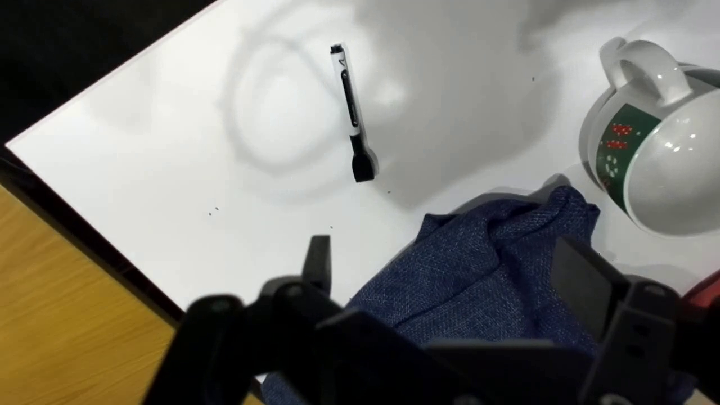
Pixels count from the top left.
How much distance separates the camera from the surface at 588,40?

33.3 centimeters.

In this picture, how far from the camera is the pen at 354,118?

About 35.8 centimeters from the camera.

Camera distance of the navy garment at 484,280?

Roughly 38.1 centimeters from the viewpoint.

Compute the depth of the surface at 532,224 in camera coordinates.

Looks like 37.3 centimeters.

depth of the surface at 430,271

It's roughly 38.5 centimeters from the lens.

